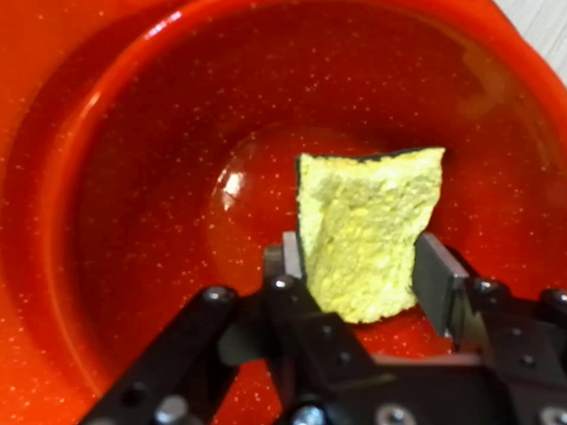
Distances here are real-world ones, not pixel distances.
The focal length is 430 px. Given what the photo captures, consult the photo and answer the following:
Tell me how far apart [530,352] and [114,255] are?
0.445 feet

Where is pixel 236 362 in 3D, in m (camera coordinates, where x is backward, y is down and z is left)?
(-0.120, 0.042, 0.013)

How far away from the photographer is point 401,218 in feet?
0.53

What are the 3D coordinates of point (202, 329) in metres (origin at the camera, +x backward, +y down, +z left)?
(-0.105, 0.029, 0.020)

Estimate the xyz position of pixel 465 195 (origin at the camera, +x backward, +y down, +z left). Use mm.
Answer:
(-172, -7, -72)

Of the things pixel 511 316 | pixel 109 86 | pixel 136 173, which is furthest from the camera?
pixel 136 173

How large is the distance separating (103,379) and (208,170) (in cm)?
8.7

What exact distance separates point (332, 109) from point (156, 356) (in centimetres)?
11.1

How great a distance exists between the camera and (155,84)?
141 millimetres

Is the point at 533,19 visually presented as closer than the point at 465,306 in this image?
No

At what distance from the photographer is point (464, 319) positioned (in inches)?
4.85

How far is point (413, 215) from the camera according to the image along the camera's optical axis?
0.16 meters

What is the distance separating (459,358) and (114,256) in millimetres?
122

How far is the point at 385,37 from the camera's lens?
5.54 inches

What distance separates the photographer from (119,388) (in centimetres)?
8.7

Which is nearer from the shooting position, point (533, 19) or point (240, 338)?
point (240, 338)

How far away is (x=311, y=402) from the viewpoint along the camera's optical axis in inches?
3.46

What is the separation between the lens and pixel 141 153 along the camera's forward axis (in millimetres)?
155

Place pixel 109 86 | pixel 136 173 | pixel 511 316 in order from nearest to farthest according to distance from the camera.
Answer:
pixel 511 316
pixel 109 86
pixel 136 173

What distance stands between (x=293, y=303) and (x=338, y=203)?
0.162 ft

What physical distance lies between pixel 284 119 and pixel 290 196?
3.1cm

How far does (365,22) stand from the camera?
137 millimetres

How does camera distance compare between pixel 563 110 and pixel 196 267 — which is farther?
pixel 196 267
